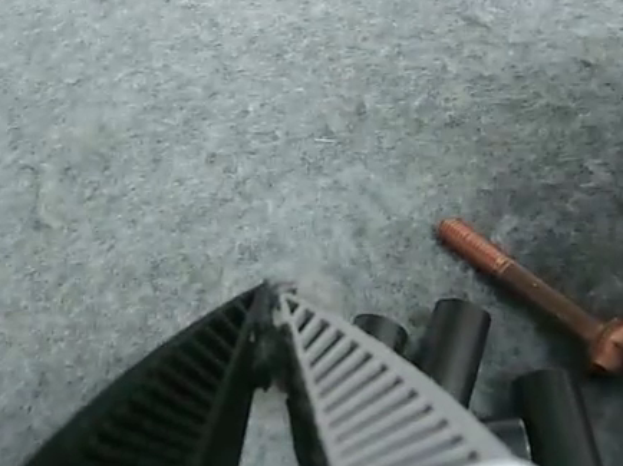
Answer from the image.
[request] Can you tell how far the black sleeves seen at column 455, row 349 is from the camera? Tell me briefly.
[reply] 18.9 cm or so.
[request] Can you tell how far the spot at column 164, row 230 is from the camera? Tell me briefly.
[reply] 26.0 cm or so.
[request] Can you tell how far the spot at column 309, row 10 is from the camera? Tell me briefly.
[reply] 34.1 cm or so.
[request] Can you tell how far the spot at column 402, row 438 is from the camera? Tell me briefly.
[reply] 8.9 cm or so.
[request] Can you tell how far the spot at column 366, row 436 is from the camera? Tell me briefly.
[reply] 9.0 cm or so.
